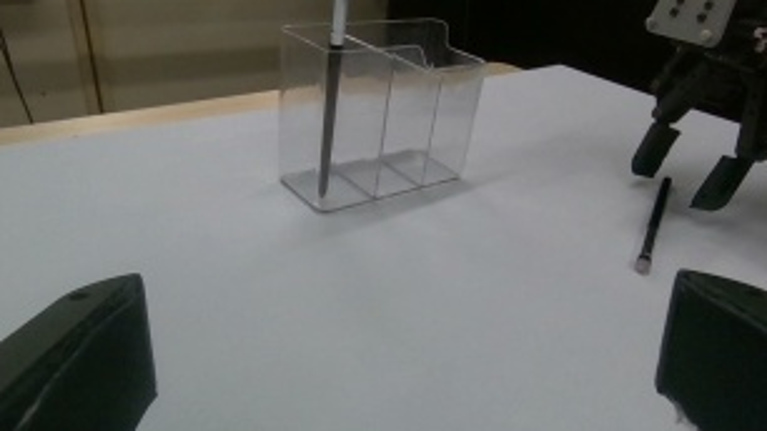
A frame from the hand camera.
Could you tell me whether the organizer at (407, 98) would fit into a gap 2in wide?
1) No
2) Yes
1
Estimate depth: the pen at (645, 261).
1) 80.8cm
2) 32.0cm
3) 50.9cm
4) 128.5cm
2
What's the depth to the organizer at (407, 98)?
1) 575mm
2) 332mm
2
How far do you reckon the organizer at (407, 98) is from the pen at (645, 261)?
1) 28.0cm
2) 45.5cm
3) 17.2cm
3
